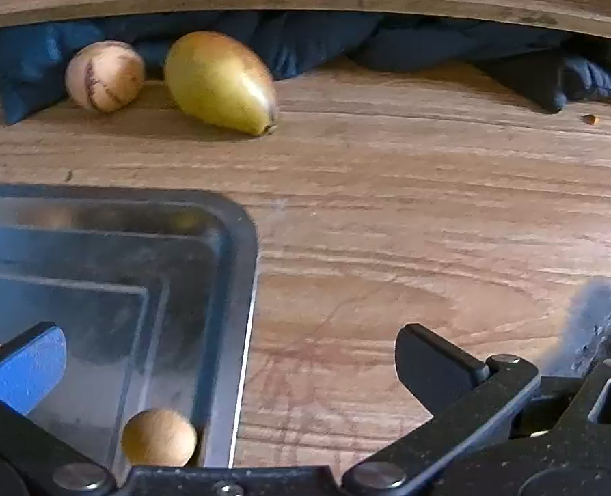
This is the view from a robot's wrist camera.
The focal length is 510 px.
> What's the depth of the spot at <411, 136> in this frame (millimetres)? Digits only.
288
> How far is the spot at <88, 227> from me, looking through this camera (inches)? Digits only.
10.1
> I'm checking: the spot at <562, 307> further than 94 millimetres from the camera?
yep
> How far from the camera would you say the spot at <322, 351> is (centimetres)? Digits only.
22.3
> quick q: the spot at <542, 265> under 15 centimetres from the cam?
nope
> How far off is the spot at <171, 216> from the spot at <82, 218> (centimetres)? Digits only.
5.2
